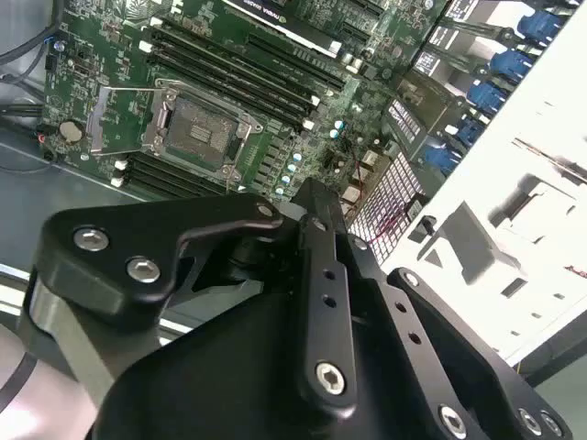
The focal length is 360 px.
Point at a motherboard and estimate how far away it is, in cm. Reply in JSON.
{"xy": [188, 98], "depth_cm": 32.6}
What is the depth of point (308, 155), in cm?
35.4
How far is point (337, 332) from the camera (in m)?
0.074
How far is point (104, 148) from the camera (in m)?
0.357
